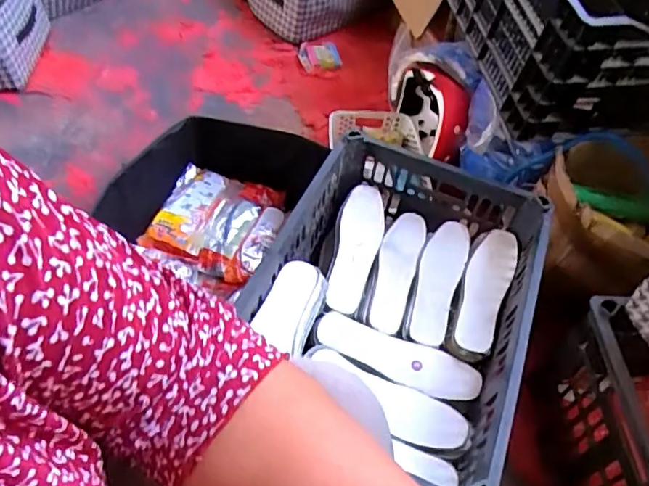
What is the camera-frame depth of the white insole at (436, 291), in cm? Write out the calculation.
Edges: (455, 221), (419, 343)
Physical size across the line of sight ~ 19.8 cm
Size in pixels = sqrt((455 - 419)**2 + (343 - 221)**2) = 127 px
Focal length ~ 540 px
Distance from the camera = focal length * physical size / size in pixels = 540 * 19.8 / 127 = 84.2 cm
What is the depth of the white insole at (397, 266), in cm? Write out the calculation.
Edges: (411, 212), (378, 330)
Physical size across the line of sight ~ 19.5 cm
Size in pixels = sqrt((411 - 378)**2 + (330 - 212)**2) = 123 px
Distance from the camera = focal length * physical size / size in pixels = 540 * 19.5 / 123 = 85.6 cm
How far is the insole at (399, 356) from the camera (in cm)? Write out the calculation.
Edges: (316, 326), (480, 392)
Physical size across the line of sight ~ 24.8 cm
Size in pixels = sqrt((480 - 316)**2 + (392 - 326)**2) = 177 px
Distance from the camera = focal length * physical size / size in pixels = 540 * 24.8 / 177 = 75.7 cm
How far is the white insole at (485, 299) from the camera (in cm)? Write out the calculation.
Edges: (504, 230), (465, 351)
Physical size across the line of sight ~ 19.3 cm
Size in pixels = sqrt((504 - 465)**2 + (351 - 230)**2) = 127 px
Distance from the camera = focal length * physical size / size in pixels = 540 * 19.3 / 127 = 82.1 cm
